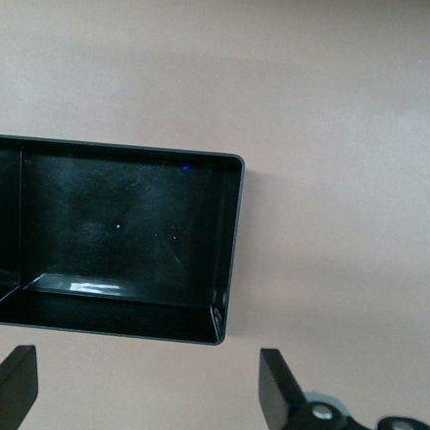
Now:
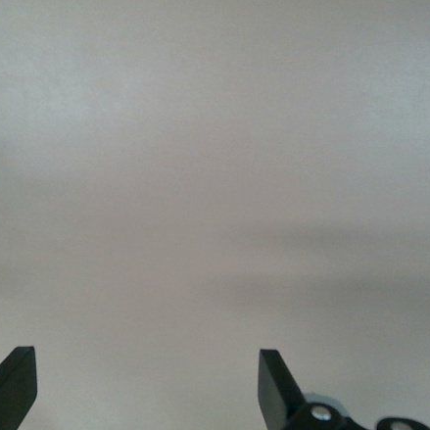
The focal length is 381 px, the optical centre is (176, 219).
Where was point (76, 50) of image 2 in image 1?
out of view
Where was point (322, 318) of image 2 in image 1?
[190, 349]
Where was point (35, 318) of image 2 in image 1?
out of view
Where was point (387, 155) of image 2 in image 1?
[261, 202]
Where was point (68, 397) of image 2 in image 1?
out of view
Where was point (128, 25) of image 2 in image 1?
[32, 47]
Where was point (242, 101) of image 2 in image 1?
[131, 133]
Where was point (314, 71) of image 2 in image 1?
[201, 115]
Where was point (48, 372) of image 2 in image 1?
out of view
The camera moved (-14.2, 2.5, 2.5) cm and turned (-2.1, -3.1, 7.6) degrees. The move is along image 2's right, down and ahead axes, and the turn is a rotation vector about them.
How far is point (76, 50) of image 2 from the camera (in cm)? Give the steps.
Same point in image 1: out of view, so can't triangulate
Estimated depth: about 51.7 cm
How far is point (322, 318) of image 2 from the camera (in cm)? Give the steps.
Same point in image 1: (190, 349)
Lens distortion: small
With the camera's turn undone = (190, 349) rotated by (2.1, 3.1, -7.6) degrees = (226, 330)
Disparity in x = 226 - 322 = -96 px
Pixels from centre = 226 - 176 = 50 px
Depth = (focal length * move right - pixels from centre * move ahead) / disparity = (381 * (-14.2) - 50 * 2.5) / (-96) = (-5410.2 - 125) / (-96) = -5535.2 / (-96) = 57.7 cm
